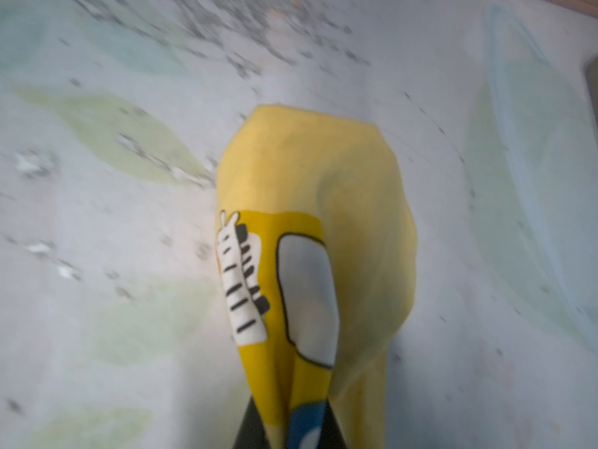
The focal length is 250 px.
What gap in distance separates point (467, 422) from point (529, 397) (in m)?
0.059

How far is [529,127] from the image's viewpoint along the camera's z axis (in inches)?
8.50

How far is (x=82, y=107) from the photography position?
0.308ft

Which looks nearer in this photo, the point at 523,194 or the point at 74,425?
the point at 74,425

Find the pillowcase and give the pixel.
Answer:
(311, 186)

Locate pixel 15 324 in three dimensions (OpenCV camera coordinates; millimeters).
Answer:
(-97, 32, 78)

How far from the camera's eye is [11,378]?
0.076 metres

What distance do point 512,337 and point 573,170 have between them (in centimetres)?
15.8

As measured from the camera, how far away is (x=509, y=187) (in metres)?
0.195

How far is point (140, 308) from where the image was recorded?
93mm

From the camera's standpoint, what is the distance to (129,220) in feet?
0.312

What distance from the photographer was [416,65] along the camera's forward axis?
0.172 meters

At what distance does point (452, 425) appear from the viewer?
0.142 m

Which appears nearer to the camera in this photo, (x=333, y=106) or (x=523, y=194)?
(x=333, y=106)

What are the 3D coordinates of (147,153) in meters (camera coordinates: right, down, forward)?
(-0.063, -0.027, 0.101)

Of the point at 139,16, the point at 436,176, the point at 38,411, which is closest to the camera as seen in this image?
the point at 38,411

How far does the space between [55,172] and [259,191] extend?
7.8cm

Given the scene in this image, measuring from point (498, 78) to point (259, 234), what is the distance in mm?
236
